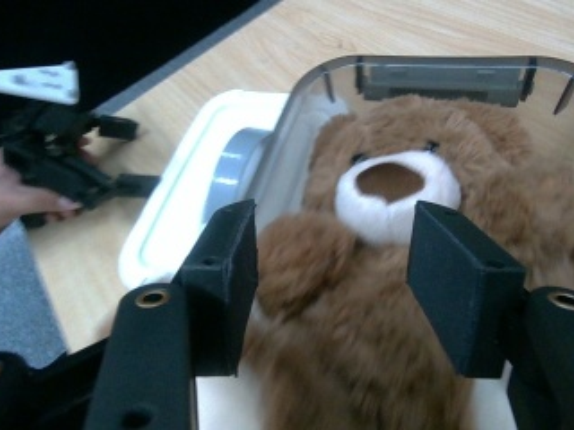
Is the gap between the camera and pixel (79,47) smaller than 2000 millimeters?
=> Yes
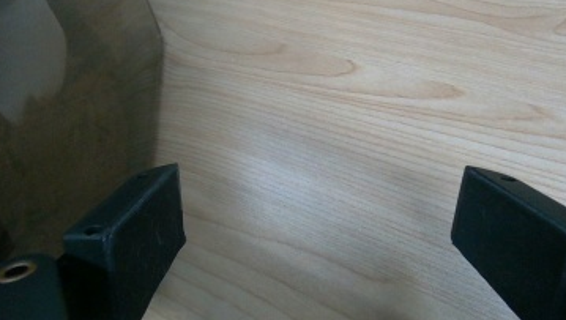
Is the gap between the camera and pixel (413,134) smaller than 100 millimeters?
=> No
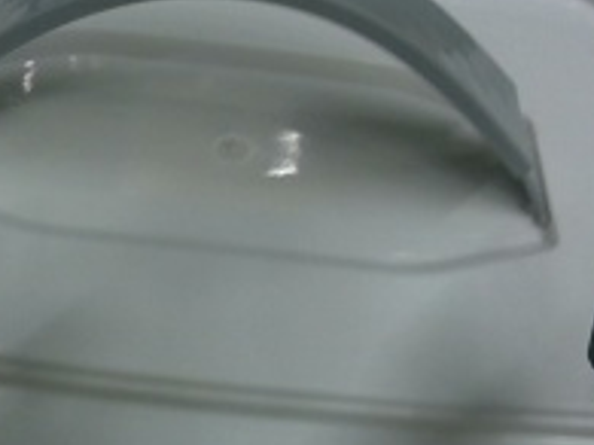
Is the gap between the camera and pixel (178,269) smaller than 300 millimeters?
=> Yes
